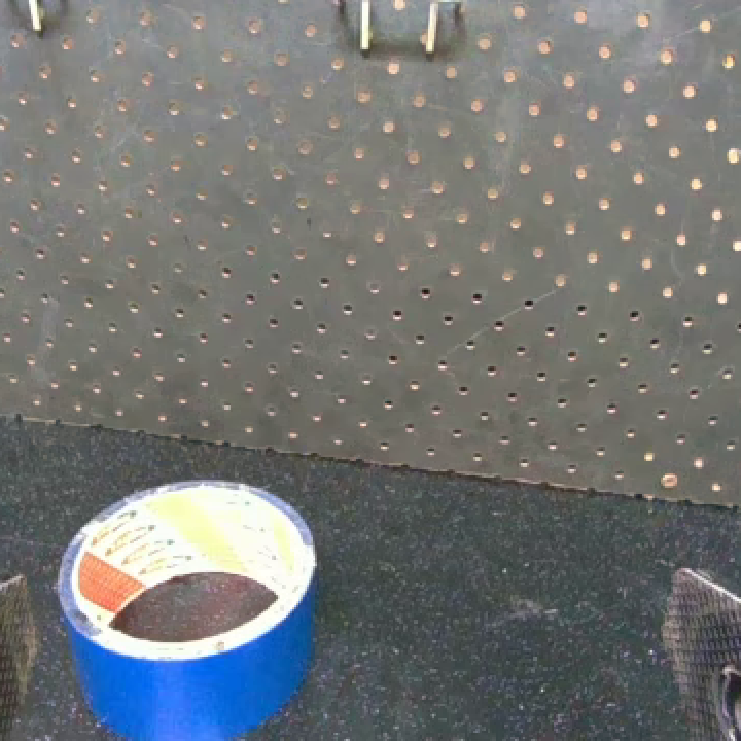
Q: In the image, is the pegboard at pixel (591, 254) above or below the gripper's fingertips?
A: above
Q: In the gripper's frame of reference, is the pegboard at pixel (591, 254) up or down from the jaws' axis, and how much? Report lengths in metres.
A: 0.025 m down
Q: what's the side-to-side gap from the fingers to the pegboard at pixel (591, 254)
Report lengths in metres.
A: 0.108 m to the right
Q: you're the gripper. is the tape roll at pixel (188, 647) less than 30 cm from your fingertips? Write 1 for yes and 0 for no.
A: 1
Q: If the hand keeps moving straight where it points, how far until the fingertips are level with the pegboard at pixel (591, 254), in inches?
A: roughly 9.3 in
